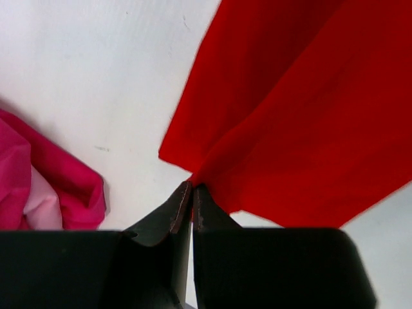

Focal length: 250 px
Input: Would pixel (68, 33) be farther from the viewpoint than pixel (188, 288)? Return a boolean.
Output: true
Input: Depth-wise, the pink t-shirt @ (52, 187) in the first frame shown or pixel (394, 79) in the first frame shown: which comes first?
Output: pixel (394, 79) in the first frame shown
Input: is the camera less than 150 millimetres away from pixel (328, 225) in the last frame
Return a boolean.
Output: false
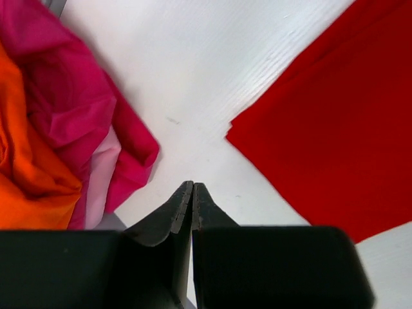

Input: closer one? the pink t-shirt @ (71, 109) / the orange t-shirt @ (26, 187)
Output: the orange t-shirt
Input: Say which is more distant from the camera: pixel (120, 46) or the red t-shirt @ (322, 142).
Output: pixel (120, 46)
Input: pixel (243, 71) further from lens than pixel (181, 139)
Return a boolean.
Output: false
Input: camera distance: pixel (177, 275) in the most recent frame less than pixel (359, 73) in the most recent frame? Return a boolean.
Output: true
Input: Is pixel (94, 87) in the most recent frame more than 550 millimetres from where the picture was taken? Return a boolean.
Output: false
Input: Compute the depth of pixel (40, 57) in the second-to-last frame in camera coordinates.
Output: 215 millimetres
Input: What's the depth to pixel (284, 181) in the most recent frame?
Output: 260 millimetres
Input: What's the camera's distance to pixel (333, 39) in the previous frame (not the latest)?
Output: 144 millimetres
